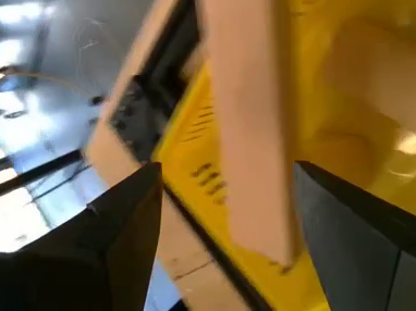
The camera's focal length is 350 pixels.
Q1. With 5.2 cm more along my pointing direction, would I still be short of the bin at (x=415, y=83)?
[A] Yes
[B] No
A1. B

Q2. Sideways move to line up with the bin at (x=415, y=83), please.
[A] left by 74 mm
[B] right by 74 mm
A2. B

